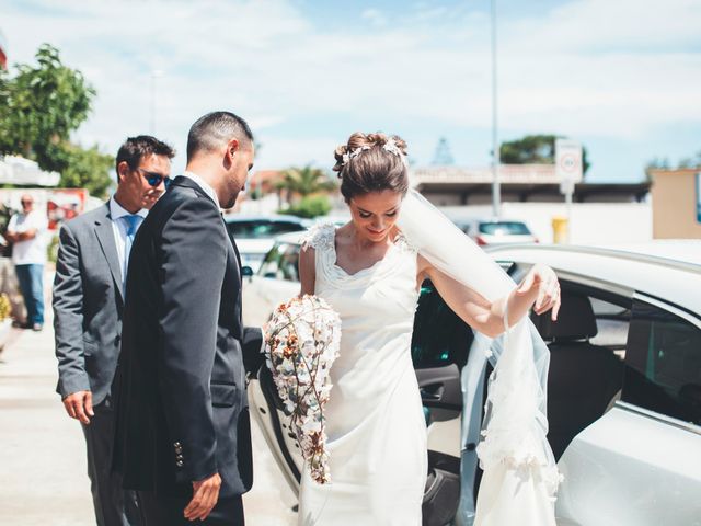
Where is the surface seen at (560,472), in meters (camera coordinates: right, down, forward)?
(0.72, 0.72, 2.57)

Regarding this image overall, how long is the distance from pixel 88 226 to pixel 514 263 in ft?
6.47

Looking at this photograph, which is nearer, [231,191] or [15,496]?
[231,191]

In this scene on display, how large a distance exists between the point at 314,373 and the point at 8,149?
8856 mm

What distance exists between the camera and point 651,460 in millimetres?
2154

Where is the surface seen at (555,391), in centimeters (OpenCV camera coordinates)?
(105, 66, 380)

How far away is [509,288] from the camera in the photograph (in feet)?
8.93

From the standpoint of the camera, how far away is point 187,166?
7.84ft

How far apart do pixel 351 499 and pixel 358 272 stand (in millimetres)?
821

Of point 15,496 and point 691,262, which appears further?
point 15,496

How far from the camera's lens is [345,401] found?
2.69 metres

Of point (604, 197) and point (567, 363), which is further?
point (604, 197)

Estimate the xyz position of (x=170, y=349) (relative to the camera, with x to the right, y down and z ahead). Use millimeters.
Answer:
(-509, 243, 2100)

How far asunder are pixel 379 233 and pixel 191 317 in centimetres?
86

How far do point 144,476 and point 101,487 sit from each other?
1.17m

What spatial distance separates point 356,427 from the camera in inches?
106

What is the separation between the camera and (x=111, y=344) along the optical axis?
3314mm

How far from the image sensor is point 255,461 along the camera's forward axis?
18.4ft

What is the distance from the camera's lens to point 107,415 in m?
3.33

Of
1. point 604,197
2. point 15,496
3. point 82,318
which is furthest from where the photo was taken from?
point 604,197

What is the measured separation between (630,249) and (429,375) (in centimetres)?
97

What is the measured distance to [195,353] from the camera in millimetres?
2104

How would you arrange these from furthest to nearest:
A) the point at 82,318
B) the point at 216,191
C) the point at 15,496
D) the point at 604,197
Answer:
the point at 604,197, the point at 15,496, the point at 82,318, the point at 216,191
